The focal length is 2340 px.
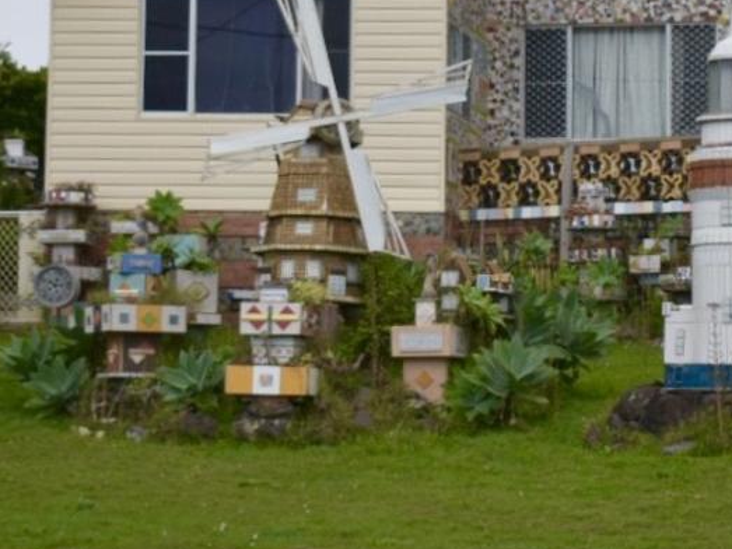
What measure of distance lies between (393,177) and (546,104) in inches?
112

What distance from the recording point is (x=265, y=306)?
21983 millimetres

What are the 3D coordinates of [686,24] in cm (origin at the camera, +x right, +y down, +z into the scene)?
(406, -318, 2955)

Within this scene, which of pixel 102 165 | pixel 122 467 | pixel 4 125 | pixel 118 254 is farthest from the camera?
pixel 4 125

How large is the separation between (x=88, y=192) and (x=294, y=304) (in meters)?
6.82

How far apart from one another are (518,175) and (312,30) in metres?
4.33

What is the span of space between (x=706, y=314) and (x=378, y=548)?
17.6ft

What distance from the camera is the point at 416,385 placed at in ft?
72.3

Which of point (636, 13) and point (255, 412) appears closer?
point (255, 412)

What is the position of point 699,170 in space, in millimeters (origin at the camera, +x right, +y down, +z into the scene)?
(3003, -942, 21011)

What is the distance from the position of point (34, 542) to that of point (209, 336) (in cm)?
813

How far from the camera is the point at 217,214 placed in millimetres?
28633

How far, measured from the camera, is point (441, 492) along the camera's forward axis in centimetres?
1853

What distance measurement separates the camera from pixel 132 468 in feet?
66.2

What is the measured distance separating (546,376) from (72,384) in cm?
460

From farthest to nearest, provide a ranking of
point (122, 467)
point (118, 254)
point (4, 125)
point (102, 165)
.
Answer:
point (4, 125) > point (102, 165) > point (118, 254) > point (122, 467)

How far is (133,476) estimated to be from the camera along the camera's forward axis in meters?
19.7

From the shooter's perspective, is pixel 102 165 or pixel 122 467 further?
pixel 102 165

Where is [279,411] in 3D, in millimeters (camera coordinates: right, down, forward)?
(-789, 1249, 21623)

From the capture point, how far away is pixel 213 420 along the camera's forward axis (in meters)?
21.8

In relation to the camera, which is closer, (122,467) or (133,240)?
(122,467)

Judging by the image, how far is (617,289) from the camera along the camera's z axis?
26.6 m

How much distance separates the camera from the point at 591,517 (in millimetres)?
17181
